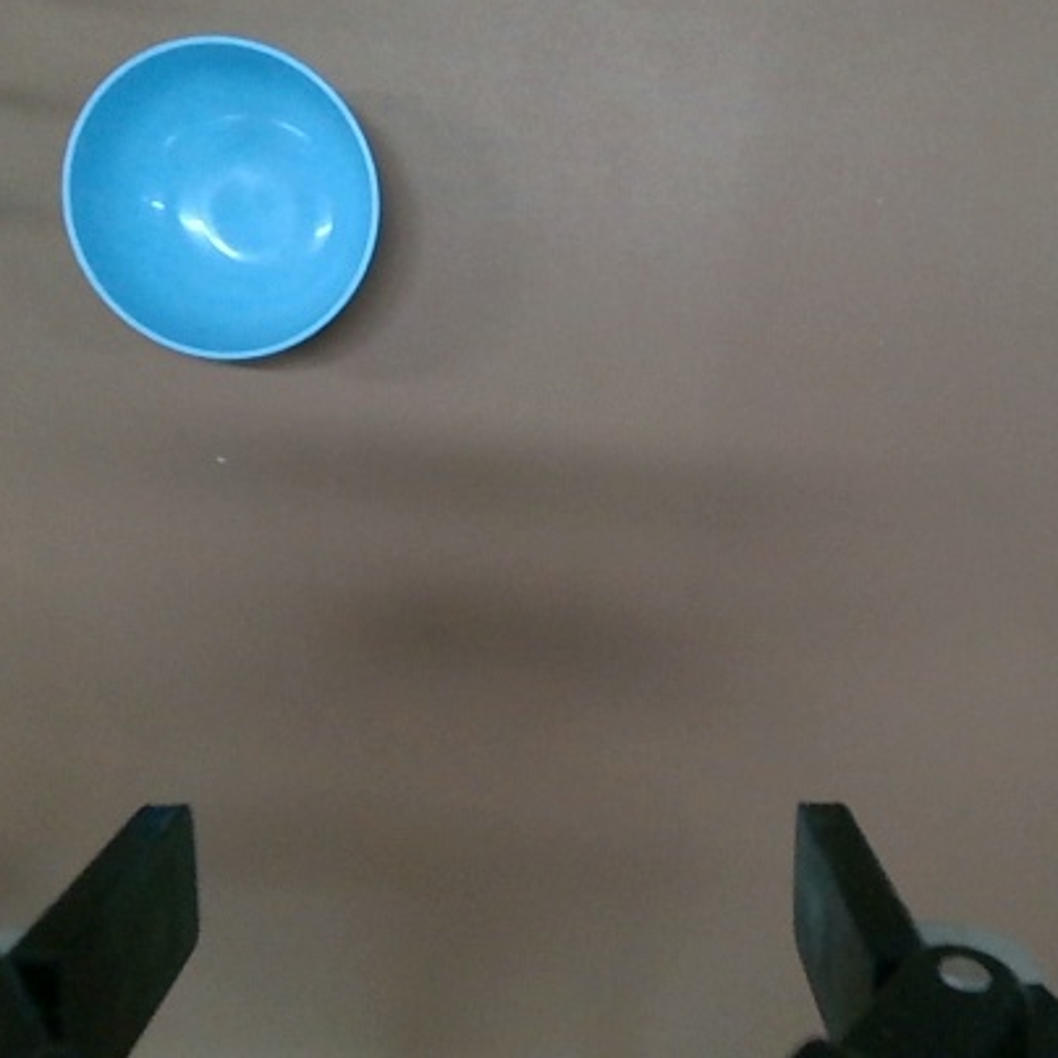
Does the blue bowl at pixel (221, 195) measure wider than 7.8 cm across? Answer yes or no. Yes
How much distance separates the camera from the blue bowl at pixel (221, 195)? 47.0 cm
